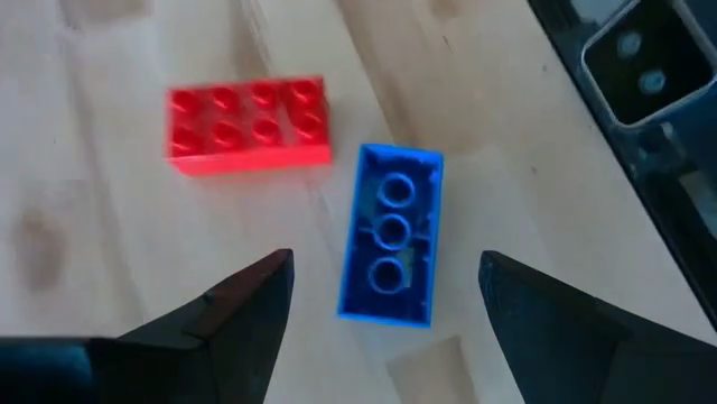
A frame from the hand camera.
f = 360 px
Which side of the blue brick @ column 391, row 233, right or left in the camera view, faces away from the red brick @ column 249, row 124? right
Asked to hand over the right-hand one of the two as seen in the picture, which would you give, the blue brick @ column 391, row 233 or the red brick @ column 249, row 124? the blue brick
